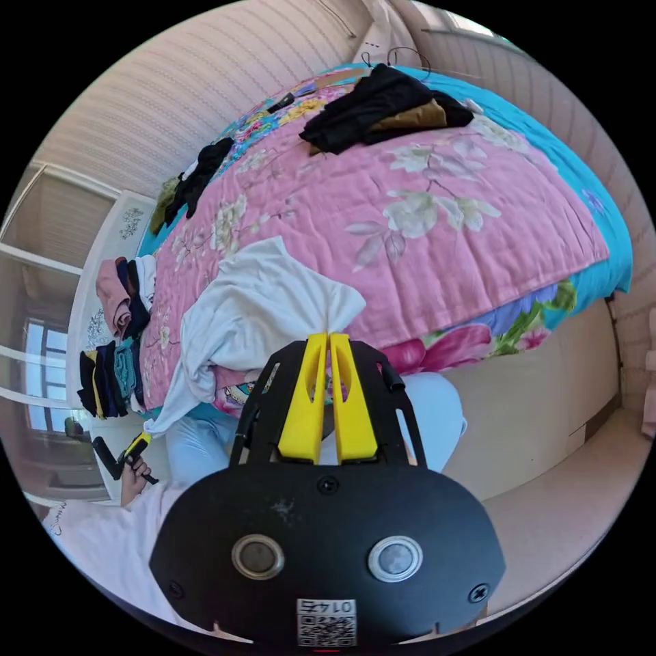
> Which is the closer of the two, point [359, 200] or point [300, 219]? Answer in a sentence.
Weighing point [359, 200] against point [300, 219] for camera distance, the nearer is point [359, 200].
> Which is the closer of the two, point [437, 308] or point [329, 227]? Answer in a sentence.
Weighing point [437, 308] against point [329, 227] for camera distance, the nearer is point [437, 308].
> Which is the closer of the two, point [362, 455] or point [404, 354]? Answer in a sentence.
Weighing point [362, 455] against point [404, 354] for camera distance, the nearer is point [362, 455].
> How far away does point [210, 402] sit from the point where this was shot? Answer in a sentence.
Seen from the camera, point [210, 402] lies at a depth of 32.4 centimetres.
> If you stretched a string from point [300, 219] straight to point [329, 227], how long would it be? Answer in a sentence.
Measured point to point, point [300, 219] and point [329, 227] are 6.1 centimetres apart.
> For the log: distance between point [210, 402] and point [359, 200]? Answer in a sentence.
The distance separating point [210, 402] and point [359, 200] is roughly 43.5 centimetres.
